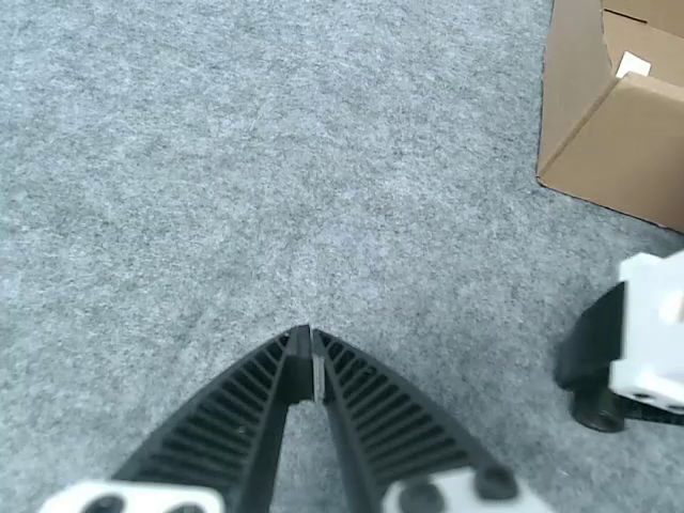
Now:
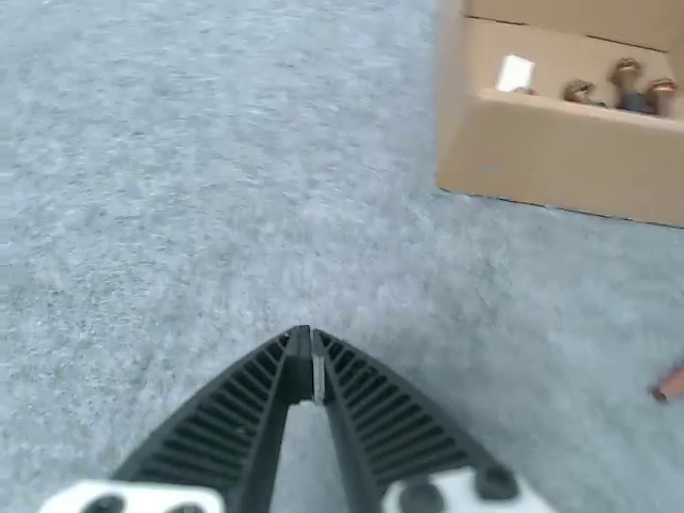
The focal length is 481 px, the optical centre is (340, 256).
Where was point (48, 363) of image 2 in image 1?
[87, 299]
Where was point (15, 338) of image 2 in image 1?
[54, 265]
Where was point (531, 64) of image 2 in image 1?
[647, 64]
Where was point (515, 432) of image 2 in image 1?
[600, 475]
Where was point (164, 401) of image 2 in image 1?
[208, 366]
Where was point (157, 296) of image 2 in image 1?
[214, 247]
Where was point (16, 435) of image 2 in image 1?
[40, 374]
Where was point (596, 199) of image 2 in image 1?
out of view
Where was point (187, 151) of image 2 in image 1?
[266, 95]
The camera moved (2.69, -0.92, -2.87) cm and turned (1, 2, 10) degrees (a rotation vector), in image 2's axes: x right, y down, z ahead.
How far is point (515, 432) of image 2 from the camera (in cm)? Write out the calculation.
Match in image 1: (600, 475)
Lens distortion: small
With the camera's turn undone = (600, 475) rotated by (-1, -2, -10) degrees = (615, 434)
Disparity in x = 615 - 515 = 100 px
Pixels from centre = 615 - 340 = 275 px
Depth = (focal length · move right - pixels from centre · move ahead) / disparity = (481 · 2.69 - 275 · (-2.87)) / 100 = (1293.89 - (-789.25)) / 100 = 2083.14 / 100 = 20.8 cm
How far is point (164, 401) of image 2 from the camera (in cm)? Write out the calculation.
Match in image 1: (208, 366)
Lens distortion: small
With the camera's turn undone = (208, 366) rotated by (-1, -2, -10) degrees = (211, 399)
Disparity in x = 211 - 164 = 47 px
Pixels from centre = 211 - 340 = -129 px
Depth = (focal length · move right - pixels from centre · move ahead) / disparity = (481 · 2.69 - (-129) · (-2.87)) / 47 = (1293.89 - 370.23) / 47 = 923.66 / 47 = 19.7 cm
